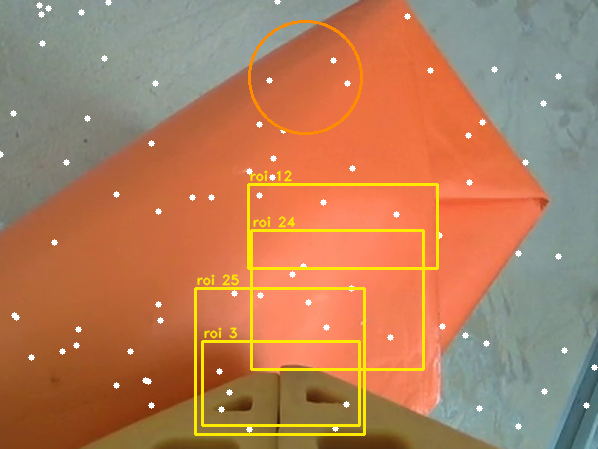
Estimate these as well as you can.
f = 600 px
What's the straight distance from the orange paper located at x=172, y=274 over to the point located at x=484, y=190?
7.6 centimetres
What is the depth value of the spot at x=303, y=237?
10.3 centimetres
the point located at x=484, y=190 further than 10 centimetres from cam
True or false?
true
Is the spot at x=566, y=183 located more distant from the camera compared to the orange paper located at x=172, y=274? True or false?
true
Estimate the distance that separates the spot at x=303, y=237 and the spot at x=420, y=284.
2.9 centimetres
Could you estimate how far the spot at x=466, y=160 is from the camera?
13.3 centimetres
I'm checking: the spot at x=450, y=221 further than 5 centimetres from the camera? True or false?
true
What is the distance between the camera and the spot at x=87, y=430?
8.4 centimetres
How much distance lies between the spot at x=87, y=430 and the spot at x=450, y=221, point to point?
8.2 centimetres
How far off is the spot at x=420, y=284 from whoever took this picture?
11.9 centimetres
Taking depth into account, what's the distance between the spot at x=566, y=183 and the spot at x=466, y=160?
35.2 centimetres
